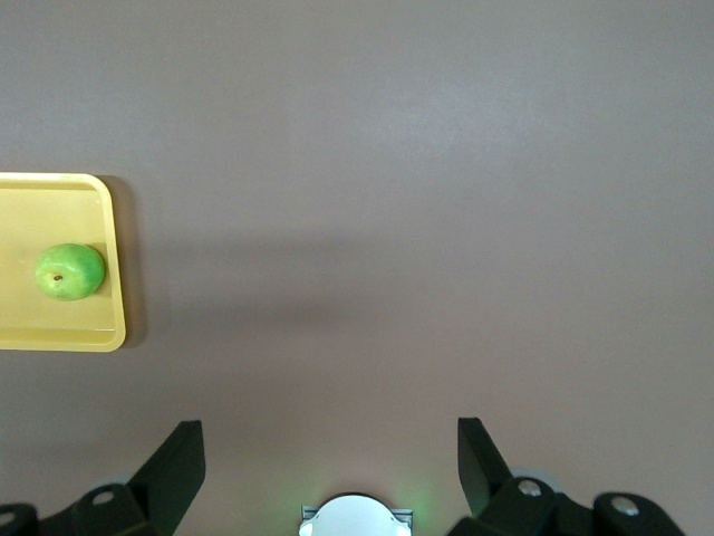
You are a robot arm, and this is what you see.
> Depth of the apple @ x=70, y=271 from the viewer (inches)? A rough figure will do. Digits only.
23
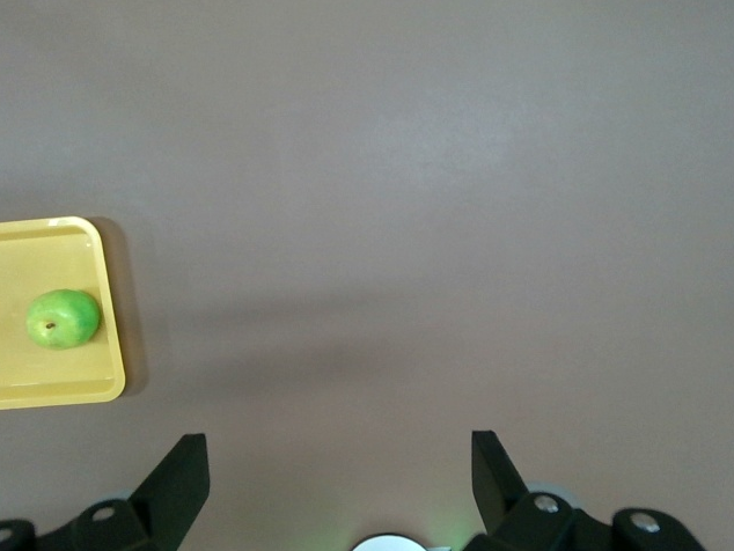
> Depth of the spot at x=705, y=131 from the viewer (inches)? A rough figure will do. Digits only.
22
